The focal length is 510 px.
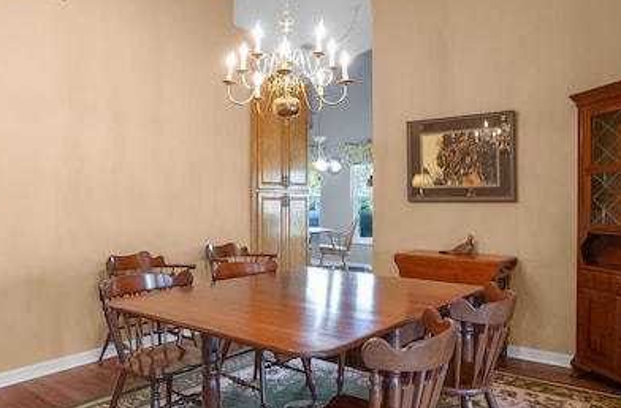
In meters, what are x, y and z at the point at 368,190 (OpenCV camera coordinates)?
(1.00, -0.25, 9.53)

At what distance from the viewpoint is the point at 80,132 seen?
11.8 ft

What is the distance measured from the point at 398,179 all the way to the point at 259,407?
2.52 m

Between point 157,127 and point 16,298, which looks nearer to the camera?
point 16,298

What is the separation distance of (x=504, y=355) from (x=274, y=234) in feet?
8.00

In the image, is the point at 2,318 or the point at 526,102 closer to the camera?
the point at 2,318

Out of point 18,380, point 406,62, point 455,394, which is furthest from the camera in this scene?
point 406,62

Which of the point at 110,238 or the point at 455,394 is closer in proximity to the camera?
the point at 455,394

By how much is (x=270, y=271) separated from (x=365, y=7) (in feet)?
15.4

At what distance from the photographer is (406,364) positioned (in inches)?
59.8

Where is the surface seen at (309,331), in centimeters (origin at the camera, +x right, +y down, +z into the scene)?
(-1, 46, 187)

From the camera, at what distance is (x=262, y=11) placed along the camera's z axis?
20.3ft

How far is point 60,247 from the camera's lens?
11.5 ft

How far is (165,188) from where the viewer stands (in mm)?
4287

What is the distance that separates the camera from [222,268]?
10.6 feet

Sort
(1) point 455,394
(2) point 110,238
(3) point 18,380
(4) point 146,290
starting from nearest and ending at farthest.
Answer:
(1) point 455,394 → (4) point 146,290 → (3) point 18,380 → (2) point 110,238

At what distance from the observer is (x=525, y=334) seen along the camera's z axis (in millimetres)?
4251

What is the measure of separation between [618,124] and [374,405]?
2.93 m

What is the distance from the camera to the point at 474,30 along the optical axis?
4378mm

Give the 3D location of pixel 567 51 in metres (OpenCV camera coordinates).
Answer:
(1.86, -1.13, 4.05)

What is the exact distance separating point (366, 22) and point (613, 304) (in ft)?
16.9

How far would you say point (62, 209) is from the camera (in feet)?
11.5

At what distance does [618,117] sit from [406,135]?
5.19ft
